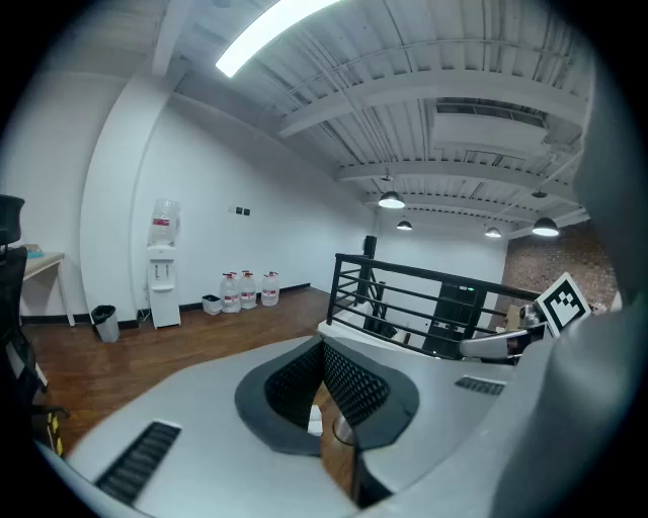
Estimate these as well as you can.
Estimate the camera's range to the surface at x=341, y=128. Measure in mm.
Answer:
approx. 2120 mm
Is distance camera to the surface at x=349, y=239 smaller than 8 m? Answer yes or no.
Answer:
yes
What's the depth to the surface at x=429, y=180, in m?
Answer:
approx. 3.116 m
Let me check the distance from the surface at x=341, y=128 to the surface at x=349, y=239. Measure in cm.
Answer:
approx. 302.4 cm
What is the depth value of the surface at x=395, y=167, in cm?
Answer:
approx. 275.6 cm
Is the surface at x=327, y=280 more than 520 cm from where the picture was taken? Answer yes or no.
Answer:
no
